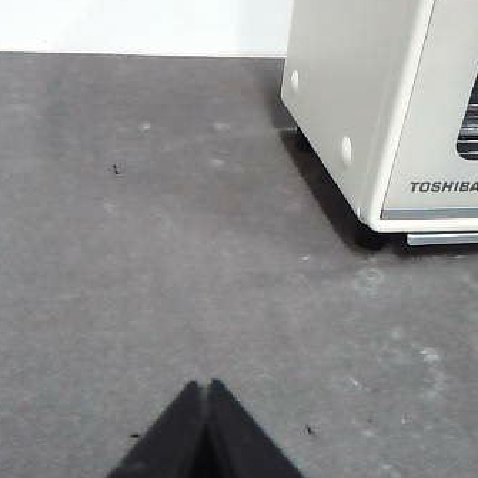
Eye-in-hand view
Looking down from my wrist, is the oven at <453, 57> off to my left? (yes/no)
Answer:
no
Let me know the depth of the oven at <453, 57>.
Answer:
around 12.6 inches
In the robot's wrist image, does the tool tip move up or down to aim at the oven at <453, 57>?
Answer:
up
